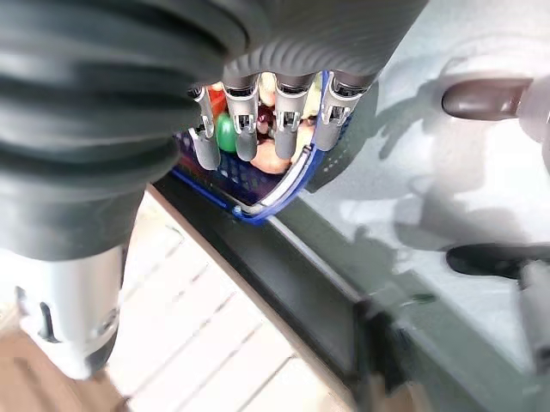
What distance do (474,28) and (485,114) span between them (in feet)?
0.530

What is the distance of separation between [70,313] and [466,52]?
71.3cm

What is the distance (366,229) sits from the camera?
28.40 inches

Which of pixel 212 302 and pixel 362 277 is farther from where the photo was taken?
pixel 362 277

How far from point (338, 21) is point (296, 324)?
409 mm

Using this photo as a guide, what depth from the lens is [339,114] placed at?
0.149 meters

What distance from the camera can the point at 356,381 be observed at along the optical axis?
409 millimetres

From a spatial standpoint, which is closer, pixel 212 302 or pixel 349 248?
pixel 212 302

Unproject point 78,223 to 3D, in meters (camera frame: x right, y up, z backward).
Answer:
(-0.038, -0.001, -0.055)

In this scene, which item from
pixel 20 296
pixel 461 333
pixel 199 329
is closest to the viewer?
pixel 20 296

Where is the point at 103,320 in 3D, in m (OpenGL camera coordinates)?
(-0.042, -0.026, -0.072)

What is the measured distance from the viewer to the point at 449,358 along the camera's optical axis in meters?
0.715

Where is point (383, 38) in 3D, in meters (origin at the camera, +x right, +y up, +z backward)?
(0.035, 0.054, -0.080)

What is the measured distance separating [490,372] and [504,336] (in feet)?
0.383

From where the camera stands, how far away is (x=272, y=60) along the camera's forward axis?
0.080m

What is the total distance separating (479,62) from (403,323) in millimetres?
626

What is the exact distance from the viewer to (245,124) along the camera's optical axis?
0.557 feet

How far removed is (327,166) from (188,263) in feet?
1.412

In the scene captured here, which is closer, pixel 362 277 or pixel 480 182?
pixel 480 182

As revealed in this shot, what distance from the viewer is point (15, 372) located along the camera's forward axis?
43.7cm

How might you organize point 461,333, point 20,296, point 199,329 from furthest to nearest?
point 461,333 > point 199,329 > point 20,296

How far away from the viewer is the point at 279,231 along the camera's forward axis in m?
0.809

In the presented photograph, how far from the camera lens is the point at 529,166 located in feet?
1.734
